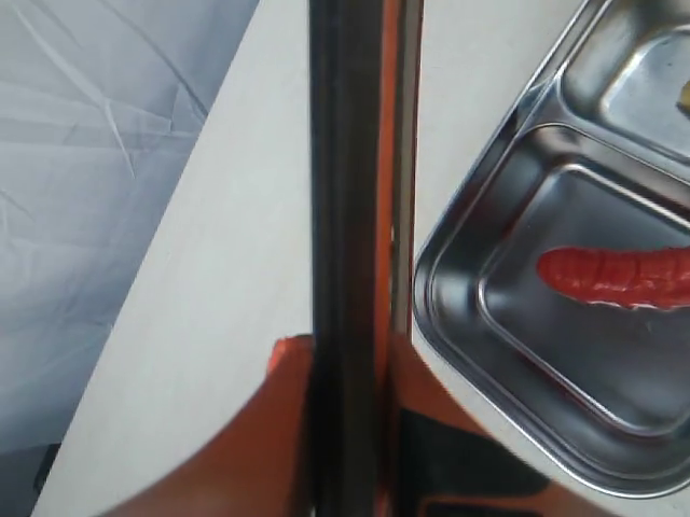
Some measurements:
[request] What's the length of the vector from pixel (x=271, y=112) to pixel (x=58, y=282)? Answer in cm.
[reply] 31.0 centimetres.
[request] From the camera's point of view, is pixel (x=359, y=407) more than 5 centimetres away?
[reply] Yes.
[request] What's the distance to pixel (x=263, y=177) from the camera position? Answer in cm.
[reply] 45.2 centimetres.
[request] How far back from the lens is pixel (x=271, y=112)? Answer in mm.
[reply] 458 millimetres.
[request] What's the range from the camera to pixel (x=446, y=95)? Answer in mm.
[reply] 359 millimetres.
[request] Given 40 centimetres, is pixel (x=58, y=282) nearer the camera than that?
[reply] No.
